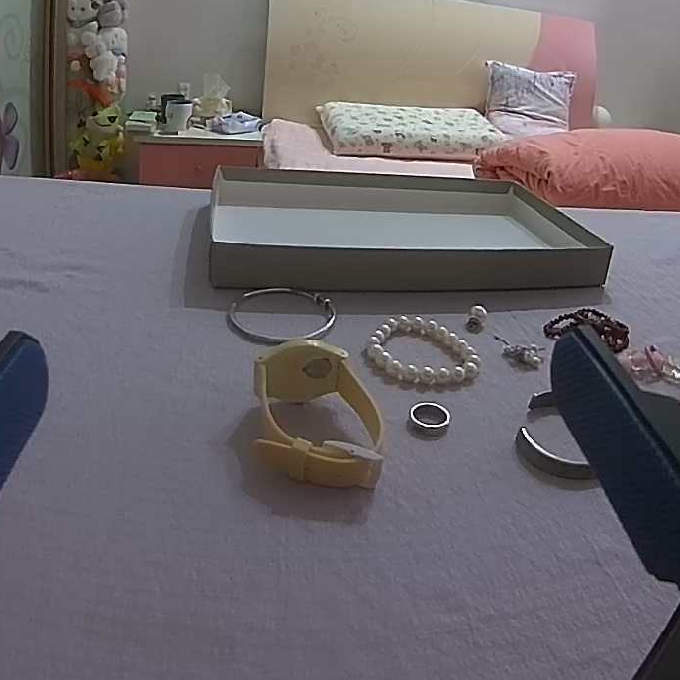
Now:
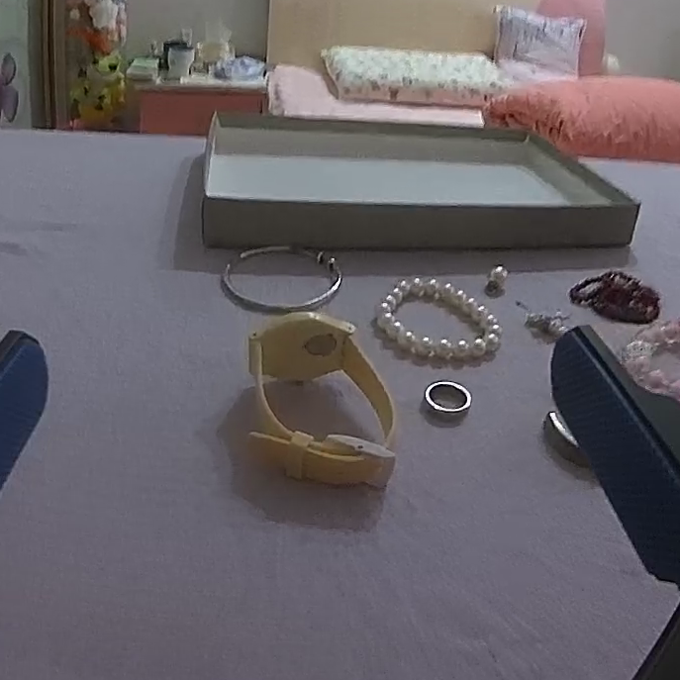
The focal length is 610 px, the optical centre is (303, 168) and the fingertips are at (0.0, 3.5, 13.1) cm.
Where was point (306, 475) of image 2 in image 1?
[306, 477]
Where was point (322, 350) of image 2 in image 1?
[318, 374]
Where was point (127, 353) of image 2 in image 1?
[145, 377]
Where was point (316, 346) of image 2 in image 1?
[313, 370]
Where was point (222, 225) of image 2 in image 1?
[226, 267]
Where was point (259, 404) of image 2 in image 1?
[264, 417]
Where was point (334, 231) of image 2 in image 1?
[329, 273]
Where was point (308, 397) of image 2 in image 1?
[306, 414]
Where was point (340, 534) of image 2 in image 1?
[336, 526]
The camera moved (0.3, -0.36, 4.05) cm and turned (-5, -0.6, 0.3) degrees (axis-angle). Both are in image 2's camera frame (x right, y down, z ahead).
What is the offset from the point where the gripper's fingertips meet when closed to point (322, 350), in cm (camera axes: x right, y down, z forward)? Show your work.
Same point in image 1: (318, 374)
Lens distortion: too large to triangulate
Estimated depth ≈ 25.8 cm
Right of the camera ≈ 0.8 cm
Down from the camera ≈ 8.0 cm
Offset = (right, down, depth) − fingertips = (0.8, 8.0, 25.8) − (0.0, 3.5, 13.1) = (0.8, 4.5, 12.7) cm
Between the fingers? no
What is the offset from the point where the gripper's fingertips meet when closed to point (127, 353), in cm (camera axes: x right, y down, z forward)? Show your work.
Same point in image 1: (145, 377)
Lens distortion: too large to triangulate
Estimated depth ≈ 27.6 cm
Right of the camera ≈ -8.5 cm
Down from the camera ≈ 9.0 cm
Offset = (right, down, depth) − fingertips = (-8.5, 9.0, 27.6) − (0.0, 3.5, 13.1) = (-8.5, 5.5, 14.5) cm
Between the fingers? no
